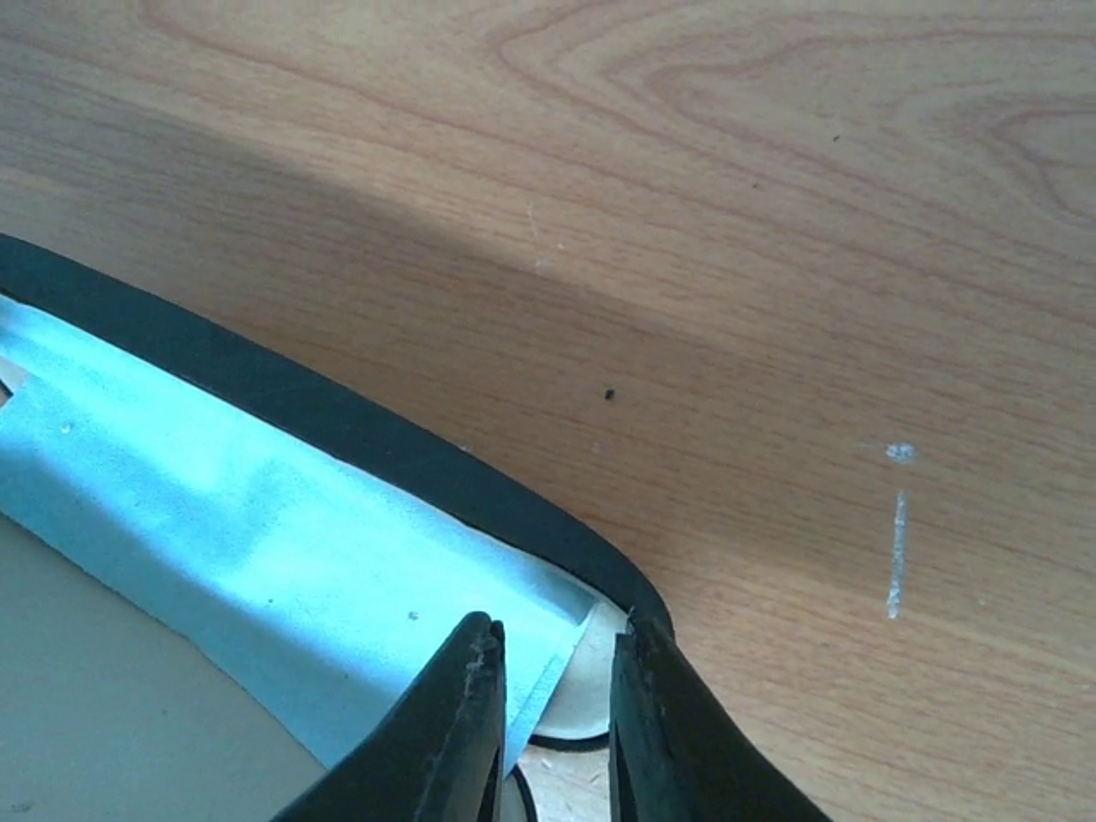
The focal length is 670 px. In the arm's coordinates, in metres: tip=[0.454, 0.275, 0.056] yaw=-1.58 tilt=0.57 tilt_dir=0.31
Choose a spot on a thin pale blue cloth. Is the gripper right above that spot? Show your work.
Thin pale blue cloth: at (317, 581)
Where the gripper would land: (588, 595)
Offset right in the image ~ -0.057 m
Offset up in the image ~ -0.001 m
Image right, in the arm's axes = (cos(yaw), sin(yaw)) = (cos(-1.58), sin(-1.58)) = (-0.009, -1.000)
Image up, in the arm's axes = (-sin(yaw), cos(yaw)) = (1.000, -0.009)
Move = offset right * image right + offset up * image up = -0.057 * (-0.009, -1.000) + (-0.001) * (1.000, -0.009) = (0.000, 0.057) m
Goal = tip + move = (0.454, 0.275) + (0.000, 0.057) = (0.454, 0.332) m
Distance to move = sqrt(0.000**2 + 0.057**2) = 0.057 m
Lined up (within 0.02 m)? 0.057 >= 0.02, so no
